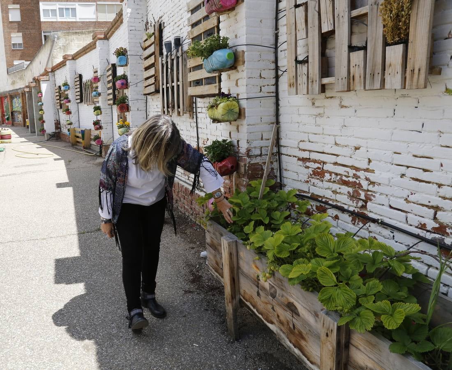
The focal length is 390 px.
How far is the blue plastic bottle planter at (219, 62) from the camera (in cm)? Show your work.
Opposite edges: (203, 64), (234, 57)
True span ~ 33.0 cm
Span in the image = sqrt((234 - 203)**2 + (64 - 57)**2) = 32 px
Depth = focal length * true span / span in the image = 390 * 33.0 / 32 = 402.2 cm
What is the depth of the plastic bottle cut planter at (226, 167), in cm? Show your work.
Opposite edges: (214, 167), (236, 158)
True span ~ 25.7 cm
Span in the image = sqrt((236 - 214)**2 + (167 - 158)**2) = 24 px
Depth = focal length * true span / span in the image = 390 * 25.7 / 24 = 417.6 cm
